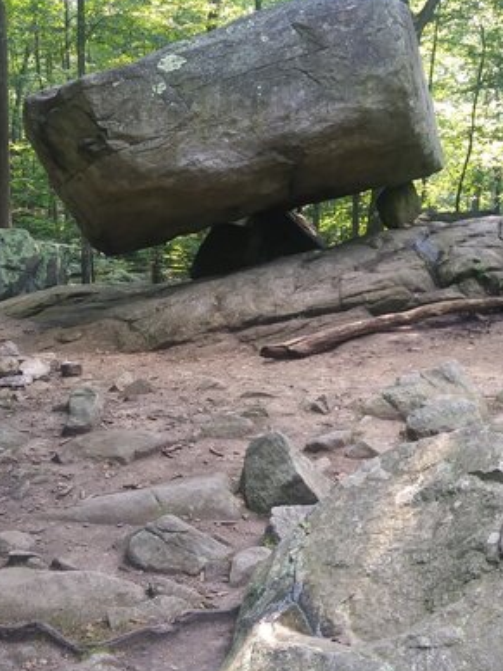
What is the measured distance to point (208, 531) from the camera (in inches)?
144

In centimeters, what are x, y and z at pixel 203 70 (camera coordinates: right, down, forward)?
(-50, -275, 812)

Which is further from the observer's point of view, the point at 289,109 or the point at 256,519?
the point at 289,109

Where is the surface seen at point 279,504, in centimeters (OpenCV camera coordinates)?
(14, 84, 383)

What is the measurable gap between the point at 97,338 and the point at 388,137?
3.82 m

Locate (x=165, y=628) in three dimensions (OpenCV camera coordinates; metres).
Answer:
(-0.31, 1.06, 2.78)

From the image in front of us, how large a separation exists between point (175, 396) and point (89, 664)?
11.7 feet

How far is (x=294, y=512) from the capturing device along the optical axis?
3.59 meters

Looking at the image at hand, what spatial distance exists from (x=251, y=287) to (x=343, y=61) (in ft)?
8.40

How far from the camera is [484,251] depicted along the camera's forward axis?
860cm

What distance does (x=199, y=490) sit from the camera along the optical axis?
12.9 ft

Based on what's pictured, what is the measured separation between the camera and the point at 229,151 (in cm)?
818

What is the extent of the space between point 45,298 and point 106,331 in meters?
1.90

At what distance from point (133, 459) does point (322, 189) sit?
519cm

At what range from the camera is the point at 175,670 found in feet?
8.38

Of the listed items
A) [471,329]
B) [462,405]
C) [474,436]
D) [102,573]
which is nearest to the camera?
[474,436]

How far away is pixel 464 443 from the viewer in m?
2.67

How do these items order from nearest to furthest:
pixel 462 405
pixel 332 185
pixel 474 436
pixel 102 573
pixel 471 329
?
pixel 474 436, pixel 102 573, pixel 462 405, pixel 471 329, pixel 332 185

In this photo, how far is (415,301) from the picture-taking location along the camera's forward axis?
321 inches

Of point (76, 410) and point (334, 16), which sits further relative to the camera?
point (334, 16)

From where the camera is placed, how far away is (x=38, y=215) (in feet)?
72.4

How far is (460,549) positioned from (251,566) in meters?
1.24
